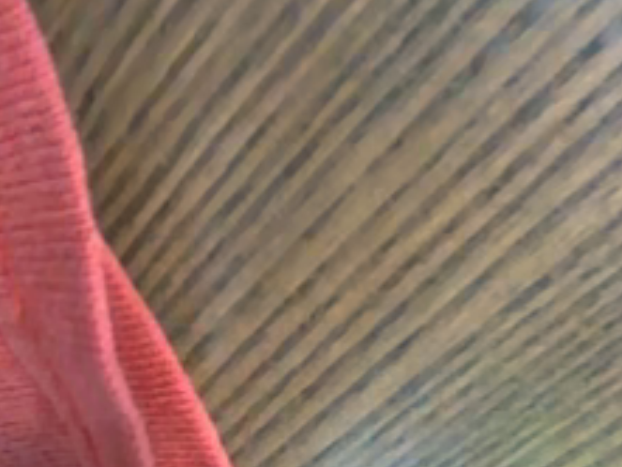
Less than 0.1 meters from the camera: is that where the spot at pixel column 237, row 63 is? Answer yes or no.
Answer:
Yes.
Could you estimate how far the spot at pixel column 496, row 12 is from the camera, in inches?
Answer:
2.3 inches.
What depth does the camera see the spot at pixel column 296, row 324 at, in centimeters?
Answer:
7.2 centimeters.
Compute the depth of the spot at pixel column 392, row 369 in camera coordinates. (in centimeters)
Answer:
7.5 centimeters.
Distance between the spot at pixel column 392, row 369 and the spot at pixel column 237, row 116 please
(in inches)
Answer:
1.0 inches.
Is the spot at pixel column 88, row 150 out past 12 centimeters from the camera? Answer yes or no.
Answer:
No.
